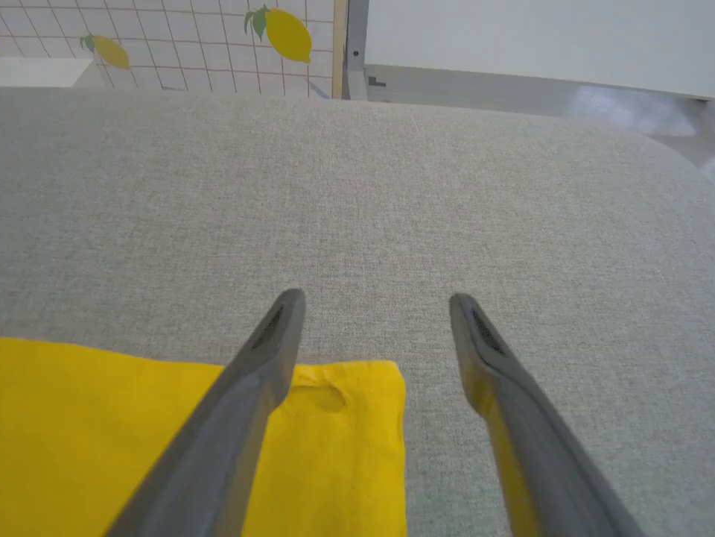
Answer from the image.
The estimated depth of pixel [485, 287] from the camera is eighteen centimetres.
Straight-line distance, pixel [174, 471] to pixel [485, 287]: fifteen centimetres.
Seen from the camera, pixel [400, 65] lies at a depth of eighty-eight centimetres.
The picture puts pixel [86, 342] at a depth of fourteen centimetres.
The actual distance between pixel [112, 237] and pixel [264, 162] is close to nine centimetres.
